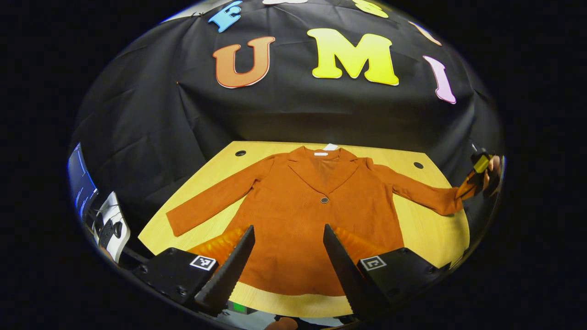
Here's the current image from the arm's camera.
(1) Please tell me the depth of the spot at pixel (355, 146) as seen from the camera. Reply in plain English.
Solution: 62.2 cm or so.
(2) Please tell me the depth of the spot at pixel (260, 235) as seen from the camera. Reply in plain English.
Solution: 29.7 cm or so.
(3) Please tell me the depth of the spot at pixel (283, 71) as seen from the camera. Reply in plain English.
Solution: 46.4 cm or so.
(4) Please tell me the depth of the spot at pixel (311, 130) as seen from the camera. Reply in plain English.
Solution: 61.9 cm or so.
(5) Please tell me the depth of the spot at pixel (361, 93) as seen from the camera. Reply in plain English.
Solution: 44.7 cm or so.
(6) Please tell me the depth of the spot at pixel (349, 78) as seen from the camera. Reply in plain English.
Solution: 42.2 cm or so.
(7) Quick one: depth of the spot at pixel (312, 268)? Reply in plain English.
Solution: It's about 21.9 cm away.
